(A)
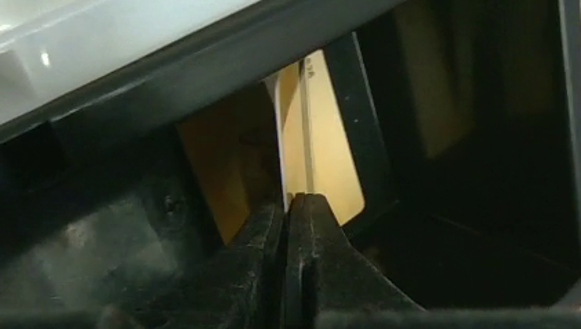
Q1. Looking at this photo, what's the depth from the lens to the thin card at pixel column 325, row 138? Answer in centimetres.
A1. 20.2 cm

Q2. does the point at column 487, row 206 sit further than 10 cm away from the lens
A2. Yes

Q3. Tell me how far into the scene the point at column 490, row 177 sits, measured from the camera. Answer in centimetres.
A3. 18.3 cm

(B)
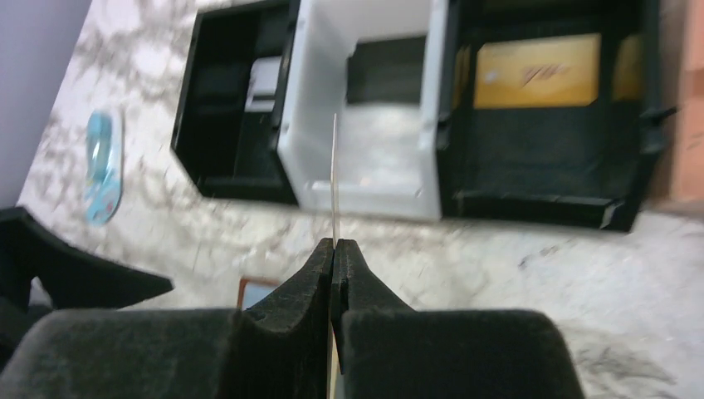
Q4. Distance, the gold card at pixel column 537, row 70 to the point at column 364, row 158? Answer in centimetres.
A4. 15.9 cm

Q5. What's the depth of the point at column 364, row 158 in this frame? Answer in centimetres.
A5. 33.4 cm

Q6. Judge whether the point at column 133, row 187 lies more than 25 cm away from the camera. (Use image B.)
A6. Yes

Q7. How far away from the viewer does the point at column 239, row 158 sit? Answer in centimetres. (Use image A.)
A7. 17.4 cm

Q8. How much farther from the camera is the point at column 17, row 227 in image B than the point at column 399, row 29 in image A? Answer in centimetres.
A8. 4.5 cm

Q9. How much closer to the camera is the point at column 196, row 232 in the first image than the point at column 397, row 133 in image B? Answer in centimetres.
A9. 14.2 cm

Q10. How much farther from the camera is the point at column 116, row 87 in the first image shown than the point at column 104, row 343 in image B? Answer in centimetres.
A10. 5.0 cm

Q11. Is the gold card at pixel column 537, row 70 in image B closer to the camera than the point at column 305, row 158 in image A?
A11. No

